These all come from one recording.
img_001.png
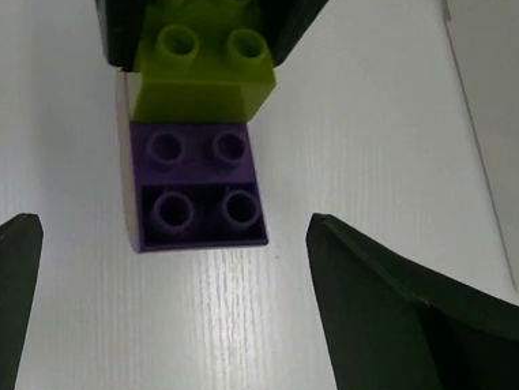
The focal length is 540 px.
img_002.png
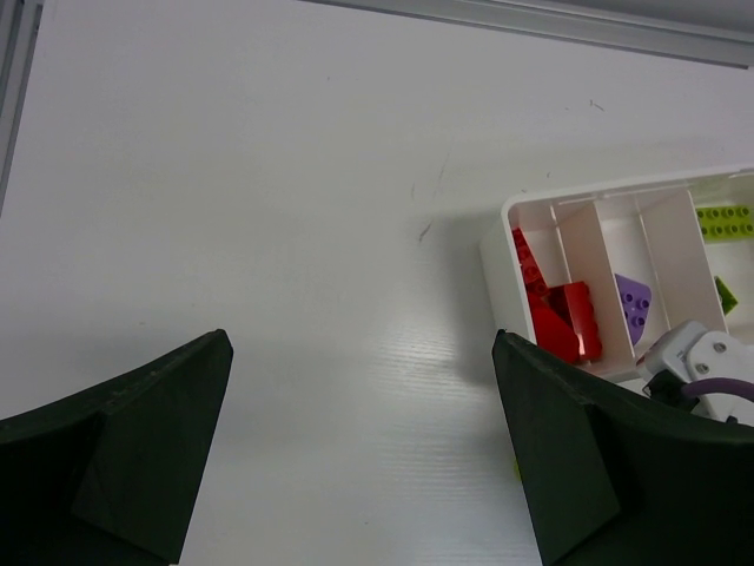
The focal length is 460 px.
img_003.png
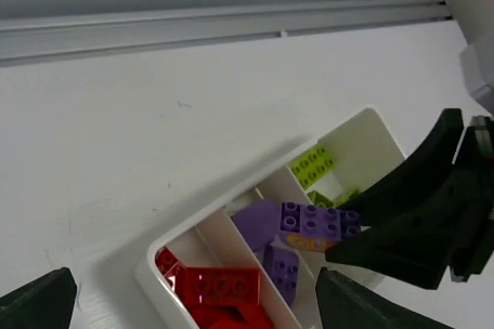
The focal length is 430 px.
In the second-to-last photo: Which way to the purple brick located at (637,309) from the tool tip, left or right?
right

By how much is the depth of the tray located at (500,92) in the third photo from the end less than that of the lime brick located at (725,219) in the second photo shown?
5.6 inches

